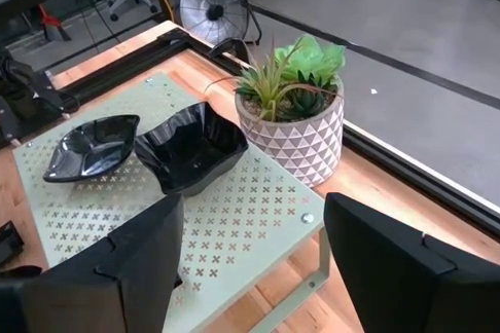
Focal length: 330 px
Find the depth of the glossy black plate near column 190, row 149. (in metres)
0.336
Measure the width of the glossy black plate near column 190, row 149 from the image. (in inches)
3.2
